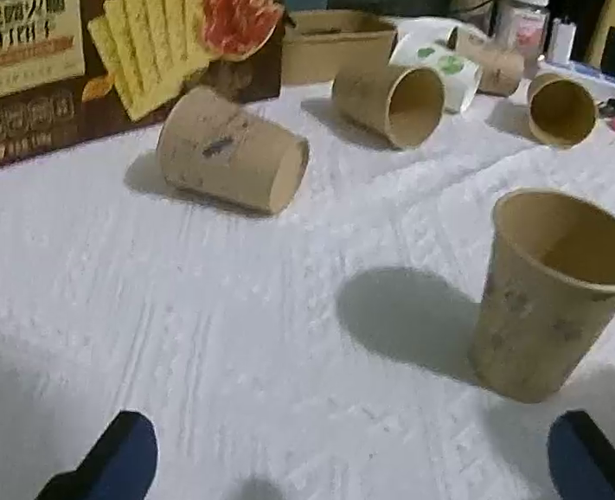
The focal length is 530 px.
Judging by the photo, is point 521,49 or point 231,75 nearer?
point 231,75

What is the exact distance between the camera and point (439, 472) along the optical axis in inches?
8.23

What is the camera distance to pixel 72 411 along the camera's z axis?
8.79 inches

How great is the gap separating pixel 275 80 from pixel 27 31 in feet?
0.831

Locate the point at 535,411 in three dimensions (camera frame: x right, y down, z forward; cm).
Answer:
(11.1, 7.9, 23.5)

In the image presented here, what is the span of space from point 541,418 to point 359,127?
32.3cm

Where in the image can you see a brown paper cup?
(556, 304)

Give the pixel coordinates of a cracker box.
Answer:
[98,1]

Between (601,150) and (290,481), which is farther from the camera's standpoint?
(601,150)

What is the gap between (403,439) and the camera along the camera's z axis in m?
0.223

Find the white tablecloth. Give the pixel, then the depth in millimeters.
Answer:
[184,338], 267 millimeters

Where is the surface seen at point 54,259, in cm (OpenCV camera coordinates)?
(-16.1, 0.5, 31.2)

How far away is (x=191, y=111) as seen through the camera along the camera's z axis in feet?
1.111

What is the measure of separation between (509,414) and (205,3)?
40.8 centimetres

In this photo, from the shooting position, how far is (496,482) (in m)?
0.204

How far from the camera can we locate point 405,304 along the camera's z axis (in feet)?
0.969

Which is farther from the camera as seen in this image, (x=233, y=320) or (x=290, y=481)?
(x=233, y=320)

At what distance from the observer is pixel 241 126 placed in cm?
33.6

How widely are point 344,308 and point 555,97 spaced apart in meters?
0.348

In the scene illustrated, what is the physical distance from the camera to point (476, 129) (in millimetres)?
497
